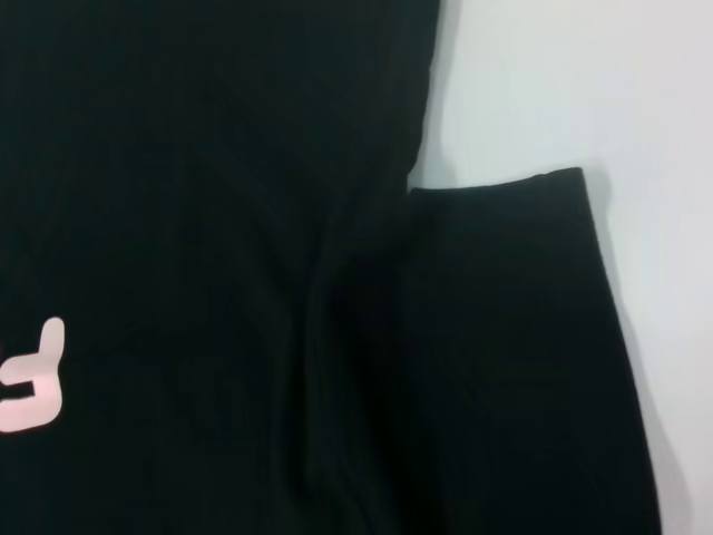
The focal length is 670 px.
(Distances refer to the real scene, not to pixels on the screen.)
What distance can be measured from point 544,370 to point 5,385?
0.23 m

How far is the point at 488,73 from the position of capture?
0.872 ft

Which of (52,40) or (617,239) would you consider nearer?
(617,239)

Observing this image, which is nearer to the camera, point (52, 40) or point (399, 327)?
point (399, 327)

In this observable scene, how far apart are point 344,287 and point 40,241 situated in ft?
0.52

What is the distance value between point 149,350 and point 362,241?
99mm

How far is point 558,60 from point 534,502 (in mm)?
159

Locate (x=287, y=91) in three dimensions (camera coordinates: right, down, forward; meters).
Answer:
(-0.033, -0.077, 0.295)

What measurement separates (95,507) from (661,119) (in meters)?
0.25

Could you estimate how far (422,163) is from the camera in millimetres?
262

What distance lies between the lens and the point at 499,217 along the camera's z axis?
242 millimetres

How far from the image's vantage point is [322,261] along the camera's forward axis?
0.26m

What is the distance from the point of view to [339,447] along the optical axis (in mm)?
231

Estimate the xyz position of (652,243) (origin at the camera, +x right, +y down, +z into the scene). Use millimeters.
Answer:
(94, -8, 222)

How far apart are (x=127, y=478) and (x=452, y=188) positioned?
0.17 m

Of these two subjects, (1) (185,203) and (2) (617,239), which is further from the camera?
(1) (185,203)

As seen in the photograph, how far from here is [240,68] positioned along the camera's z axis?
31.0 cm

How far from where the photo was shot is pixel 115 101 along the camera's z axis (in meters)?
0.33

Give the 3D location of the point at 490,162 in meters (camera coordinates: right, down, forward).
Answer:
(0.047, -0.040, 0.252)

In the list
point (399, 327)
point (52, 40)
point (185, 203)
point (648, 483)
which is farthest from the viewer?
point (52, 40)

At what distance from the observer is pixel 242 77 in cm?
30.8

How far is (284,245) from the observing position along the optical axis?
0.880 feet

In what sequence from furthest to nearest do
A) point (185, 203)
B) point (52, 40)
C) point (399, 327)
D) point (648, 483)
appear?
point (52, 40), point (185, 203), point (399, 327), point (648, 483)
